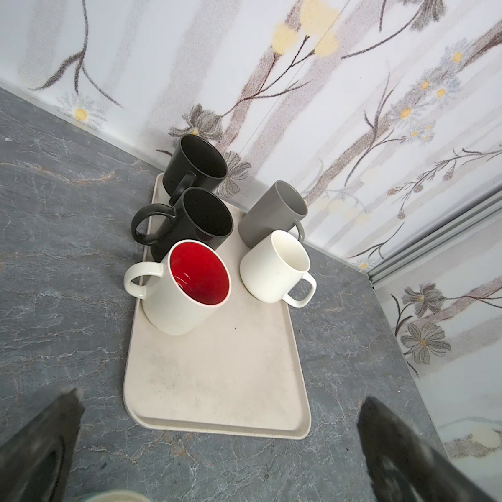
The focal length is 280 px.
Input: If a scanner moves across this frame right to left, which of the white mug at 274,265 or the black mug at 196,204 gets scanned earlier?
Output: The white mug.
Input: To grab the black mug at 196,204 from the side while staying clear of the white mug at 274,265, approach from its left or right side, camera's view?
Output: Left.
